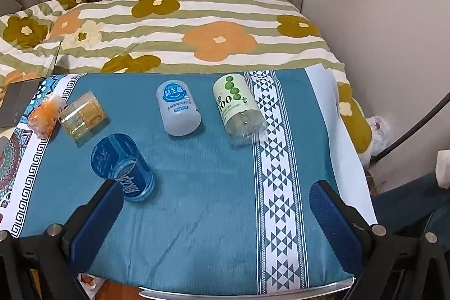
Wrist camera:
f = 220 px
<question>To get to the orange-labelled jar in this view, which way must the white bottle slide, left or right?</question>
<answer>left</answer>
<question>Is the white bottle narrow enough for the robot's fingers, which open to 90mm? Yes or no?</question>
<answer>yes</answer>
